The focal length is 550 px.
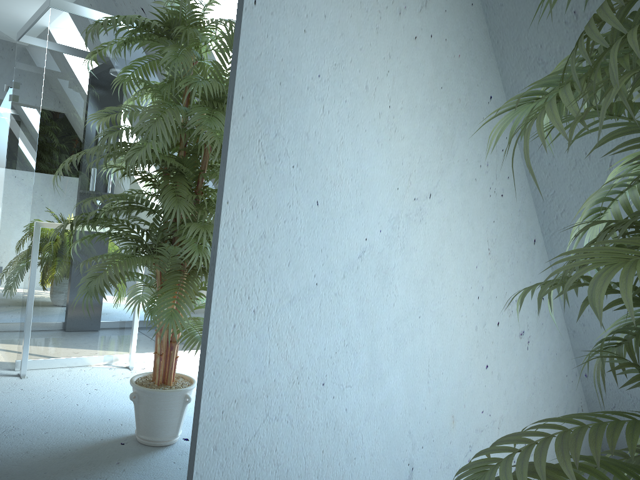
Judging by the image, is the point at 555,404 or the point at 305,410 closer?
the point at 305,410

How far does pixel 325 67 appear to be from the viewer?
1.49 m

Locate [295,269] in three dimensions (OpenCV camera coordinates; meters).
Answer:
(-0.07, 0.08, 1.50)

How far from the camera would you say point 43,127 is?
1.10m

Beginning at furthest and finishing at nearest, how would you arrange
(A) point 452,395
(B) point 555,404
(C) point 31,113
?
(B) point 555,404
(A) point 452,395
(C) point 31,113

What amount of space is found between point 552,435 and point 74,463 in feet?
3.26

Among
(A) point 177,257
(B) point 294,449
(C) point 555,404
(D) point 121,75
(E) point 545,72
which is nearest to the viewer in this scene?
(D) point 121,75

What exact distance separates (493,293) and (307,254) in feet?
2.91

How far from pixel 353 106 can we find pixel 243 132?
368mm

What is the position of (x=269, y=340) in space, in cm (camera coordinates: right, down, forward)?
(-13, 27, 146)

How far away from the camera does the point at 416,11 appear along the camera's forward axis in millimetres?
1685

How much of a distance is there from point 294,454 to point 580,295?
54.6 inches

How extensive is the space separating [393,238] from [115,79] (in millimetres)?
914

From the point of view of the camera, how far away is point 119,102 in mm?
1190

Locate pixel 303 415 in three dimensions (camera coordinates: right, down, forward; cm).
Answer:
(-5, 49, 156)

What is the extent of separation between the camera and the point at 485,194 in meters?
1.98

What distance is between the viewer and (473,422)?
6.76 ft

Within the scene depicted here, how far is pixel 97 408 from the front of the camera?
122cm

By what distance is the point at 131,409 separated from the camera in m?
1.27

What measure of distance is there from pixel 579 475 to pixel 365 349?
3.30 feet

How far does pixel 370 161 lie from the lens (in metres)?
1.62

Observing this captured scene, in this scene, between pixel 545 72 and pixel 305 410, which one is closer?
pixel 305 410

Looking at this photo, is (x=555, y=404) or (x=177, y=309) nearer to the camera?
(x=177, y=309)
